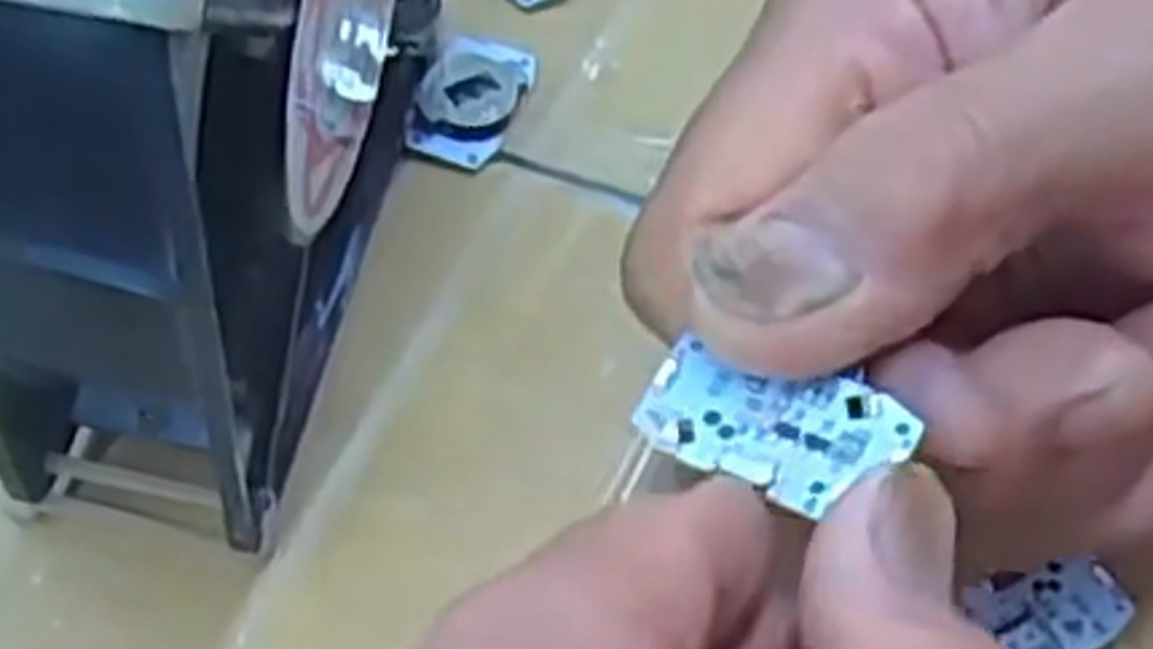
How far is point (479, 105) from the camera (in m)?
0.287
